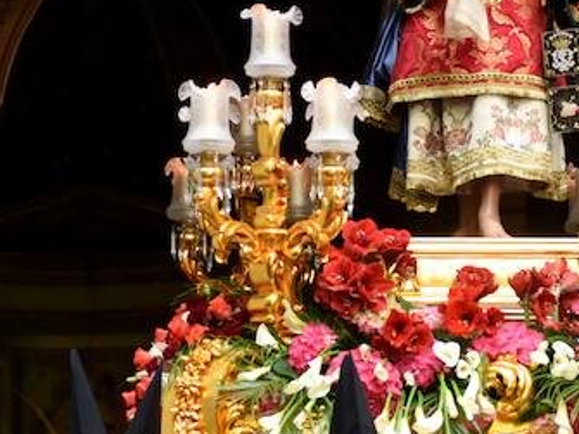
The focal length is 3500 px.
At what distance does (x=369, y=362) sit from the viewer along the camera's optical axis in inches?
500

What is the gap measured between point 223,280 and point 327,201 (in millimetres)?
719

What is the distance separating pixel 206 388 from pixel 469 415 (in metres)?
0.98

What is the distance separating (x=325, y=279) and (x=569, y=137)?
7.11m

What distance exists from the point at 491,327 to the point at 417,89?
1.31 meters

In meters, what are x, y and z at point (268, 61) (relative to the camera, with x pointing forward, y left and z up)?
(12.93, 0.08, 0.57)

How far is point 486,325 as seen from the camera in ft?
42.1

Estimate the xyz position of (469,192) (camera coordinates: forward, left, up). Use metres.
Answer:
(13.77, -0.71, 0.10)

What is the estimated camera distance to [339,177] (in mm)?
12905

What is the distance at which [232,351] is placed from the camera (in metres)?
13.0

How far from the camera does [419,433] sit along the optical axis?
1263cm

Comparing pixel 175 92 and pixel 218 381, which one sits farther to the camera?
pixel 175 92

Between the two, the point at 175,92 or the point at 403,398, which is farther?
the point at 175,92

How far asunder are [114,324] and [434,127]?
367 inches

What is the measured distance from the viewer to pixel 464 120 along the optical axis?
13691 millimetres

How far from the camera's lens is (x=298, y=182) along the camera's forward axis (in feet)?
43.6

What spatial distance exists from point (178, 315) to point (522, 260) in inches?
52.6

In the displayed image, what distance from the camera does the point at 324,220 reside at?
12.9m

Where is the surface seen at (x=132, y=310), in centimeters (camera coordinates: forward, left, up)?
(2287, 102, -61)

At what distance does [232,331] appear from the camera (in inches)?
517
